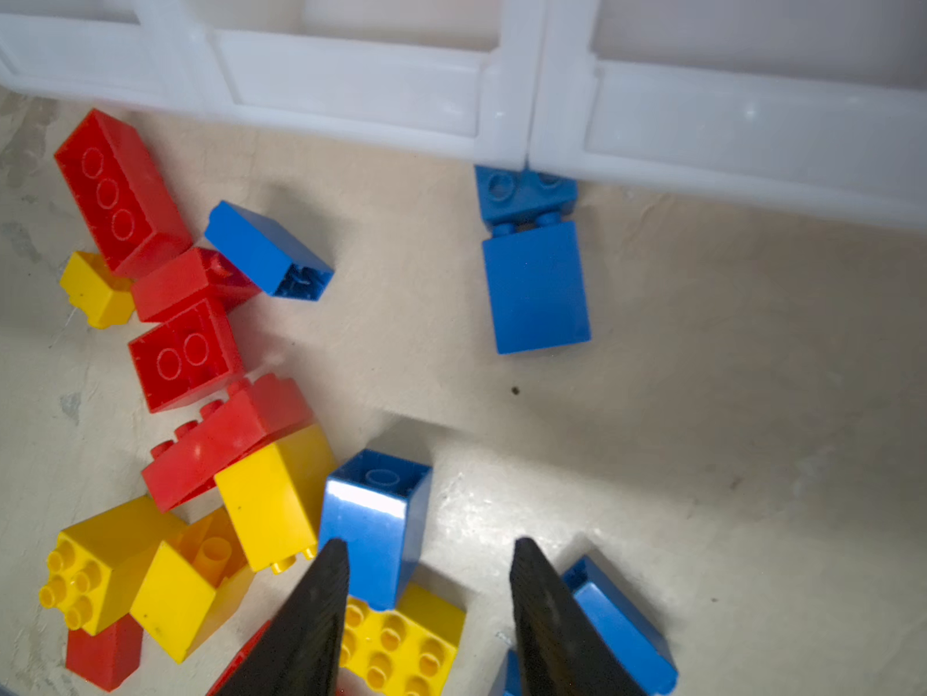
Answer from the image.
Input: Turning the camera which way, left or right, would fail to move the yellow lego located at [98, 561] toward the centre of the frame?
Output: right
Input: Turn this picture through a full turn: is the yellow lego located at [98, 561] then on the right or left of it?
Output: left
